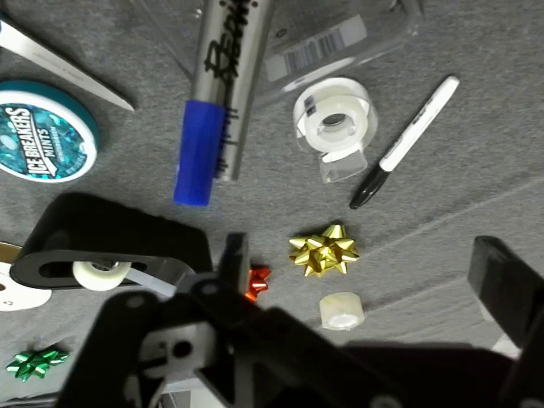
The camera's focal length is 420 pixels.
I need to know: is point column 235, row 272 nearer the camera than the mint tin at column 34, row 133 is? Answer: yes
Find the distance between point column 126, row 287 and the camera. Answer: I'd say 45.6 centimetres.
Guess how far point column 353, row 196 is from the lens. Answer: Somewhere near 38.0 centimetres.
